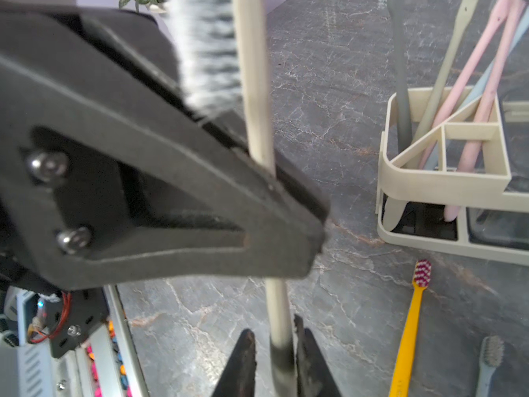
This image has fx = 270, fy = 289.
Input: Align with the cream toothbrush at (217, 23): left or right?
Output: left
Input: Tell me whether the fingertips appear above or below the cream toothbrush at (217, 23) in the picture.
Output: below
